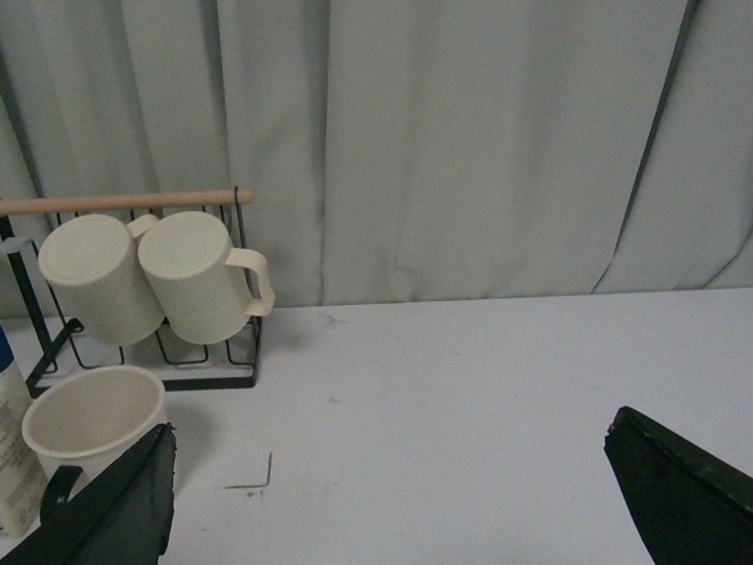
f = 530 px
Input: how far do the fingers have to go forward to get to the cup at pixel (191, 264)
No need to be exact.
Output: 30 cm
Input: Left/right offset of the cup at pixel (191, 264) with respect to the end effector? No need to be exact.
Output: Left by 12 cm
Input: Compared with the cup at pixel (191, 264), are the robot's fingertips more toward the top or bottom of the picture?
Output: Bottom
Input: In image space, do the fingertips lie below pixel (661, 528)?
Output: No
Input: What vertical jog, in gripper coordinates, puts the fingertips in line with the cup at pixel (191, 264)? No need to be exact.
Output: Down by 11 cm
